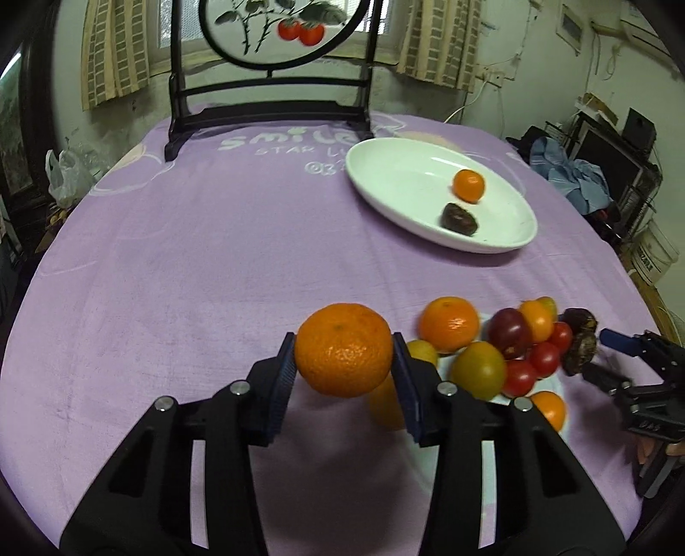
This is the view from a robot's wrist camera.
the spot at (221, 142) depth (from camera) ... 37.0 centimetres
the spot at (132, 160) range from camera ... 31.0 centimetres
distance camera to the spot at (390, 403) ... 12.1 centimetres
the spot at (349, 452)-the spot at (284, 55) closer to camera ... the spot at (349, 452)
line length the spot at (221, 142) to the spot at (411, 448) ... 47.1 centimetres
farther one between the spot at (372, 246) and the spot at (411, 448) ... the spot at (372, 246)
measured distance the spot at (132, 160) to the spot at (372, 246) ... 42.4 centimetres
